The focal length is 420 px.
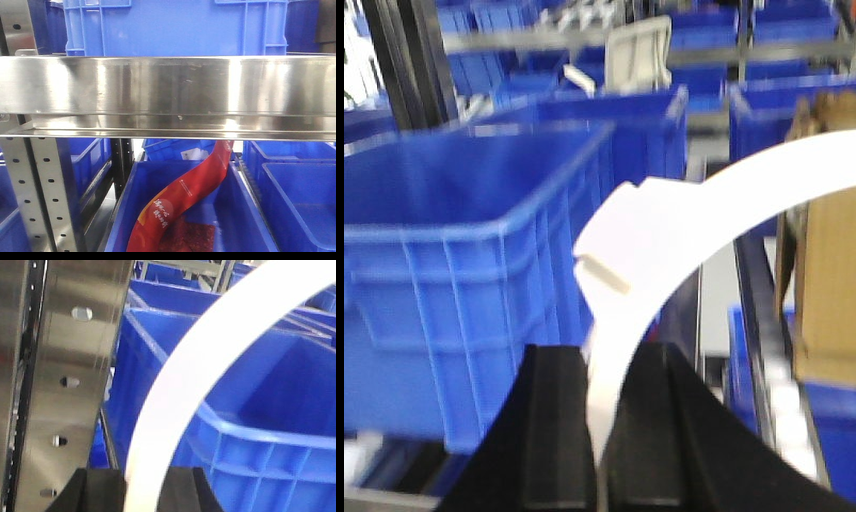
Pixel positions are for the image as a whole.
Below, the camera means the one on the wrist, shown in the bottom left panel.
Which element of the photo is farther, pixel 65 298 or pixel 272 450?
pixel 272 450

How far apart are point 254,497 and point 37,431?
0.154 meters

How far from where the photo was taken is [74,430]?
0.294 metres

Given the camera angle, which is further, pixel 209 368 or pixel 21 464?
pixel 21 464

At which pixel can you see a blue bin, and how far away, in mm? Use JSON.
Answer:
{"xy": [295, 445], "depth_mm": 286}

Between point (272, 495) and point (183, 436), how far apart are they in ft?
0.238

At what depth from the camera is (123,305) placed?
261mm

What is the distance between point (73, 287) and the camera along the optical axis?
247 mm

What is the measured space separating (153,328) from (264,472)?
41.3 centimetres

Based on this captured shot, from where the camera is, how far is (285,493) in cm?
30.4

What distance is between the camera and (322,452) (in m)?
0.296

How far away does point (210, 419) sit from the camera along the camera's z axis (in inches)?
10.82

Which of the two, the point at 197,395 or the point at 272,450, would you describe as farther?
the point at 272,450

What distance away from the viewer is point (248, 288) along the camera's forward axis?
92 mm

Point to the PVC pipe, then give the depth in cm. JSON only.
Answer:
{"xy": [162, 421], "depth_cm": 9.7}

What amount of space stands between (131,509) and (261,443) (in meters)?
0.201

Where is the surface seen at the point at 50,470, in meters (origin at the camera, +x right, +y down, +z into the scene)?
(-0.086, 0.062, 0.305)

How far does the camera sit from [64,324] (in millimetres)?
257

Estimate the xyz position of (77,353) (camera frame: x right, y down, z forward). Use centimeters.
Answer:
(-5.8, -2.1, 26.7)
